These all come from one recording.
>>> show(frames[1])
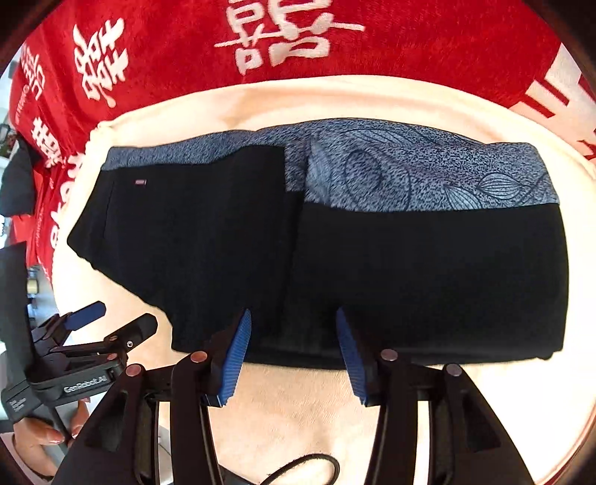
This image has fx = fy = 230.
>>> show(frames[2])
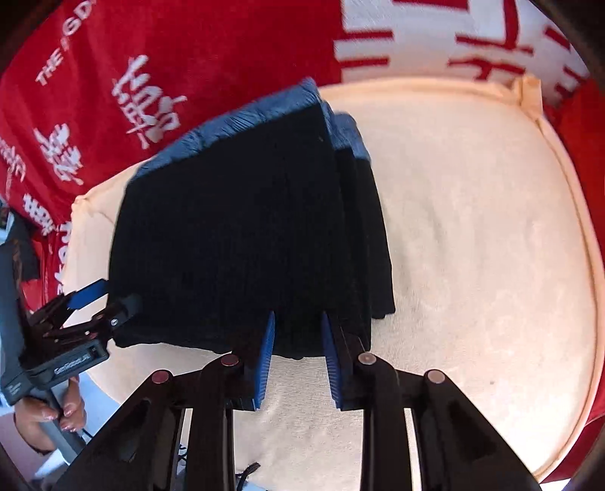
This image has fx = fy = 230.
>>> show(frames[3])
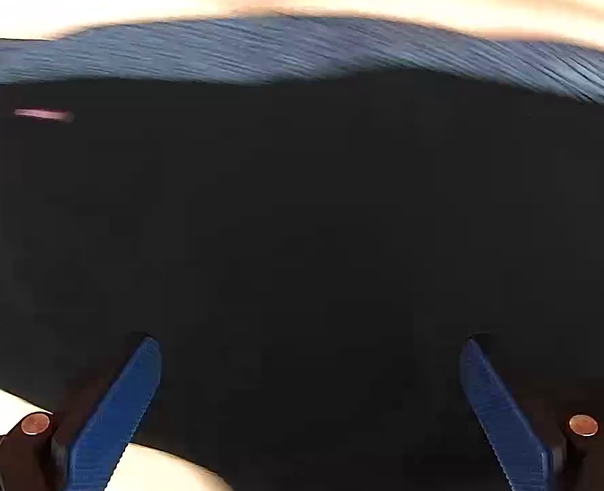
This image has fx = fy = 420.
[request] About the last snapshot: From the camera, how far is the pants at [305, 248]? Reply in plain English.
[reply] The pants at [305, 248] have a depth from the camera of 16.3 centimeters.
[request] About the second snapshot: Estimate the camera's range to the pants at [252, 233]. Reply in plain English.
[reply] The photo places the pants at [252, 233] at a depth of 13.5 centimeters.
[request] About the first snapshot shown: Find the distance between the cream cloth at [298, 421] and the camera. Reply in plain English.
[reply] The cream cloth at [298, 421] lies at roughly 15.3 centimeters from the camera.
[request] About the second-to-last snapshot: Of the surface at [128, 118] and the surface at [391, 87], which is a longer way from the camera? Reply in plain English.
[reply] In terms of distance to the camera, between the surface at [128, 118] and the surface at [391, 87] the larger belongs to the surface at [128, 118].
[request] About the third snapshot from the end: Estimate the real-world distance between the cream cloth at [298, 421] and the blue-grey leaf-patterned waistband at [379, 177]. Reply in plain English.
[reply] The segment joining the cream cloth at [298, 421] and the blue-grey leaf-patterned waistband at [379, 177] has a length of 19.6 centimeters.
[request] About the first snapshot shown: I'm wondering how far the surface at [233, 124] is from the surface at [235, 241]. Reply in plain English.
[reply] Going straight from the surface at [235, 241] to the surface at [233, 124] covers 16.8 centimeters.
